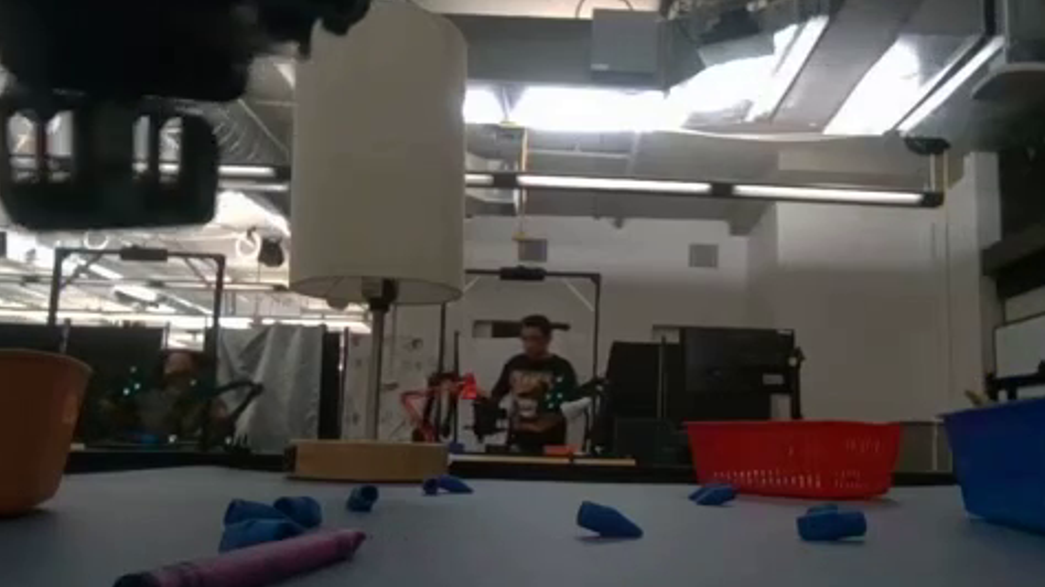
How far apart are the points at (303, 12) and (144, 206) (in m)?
0.080
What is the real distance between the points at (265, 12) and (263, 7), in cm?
0.1
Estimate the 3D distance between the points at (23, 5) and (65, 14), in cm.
1.2
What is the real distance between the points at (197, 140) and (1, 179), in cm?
5.7
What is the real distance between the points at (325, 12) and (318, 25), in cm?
1.1
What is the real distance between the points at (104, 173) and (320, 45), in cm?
8.6
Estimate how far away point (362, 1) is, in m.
0.237
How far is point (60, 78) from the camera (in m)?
0.175
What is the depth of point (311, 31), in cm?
24.4
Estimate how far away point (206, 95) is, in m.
0.201
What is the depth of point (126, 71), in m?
0.184
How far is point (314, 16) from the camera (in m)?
0.235
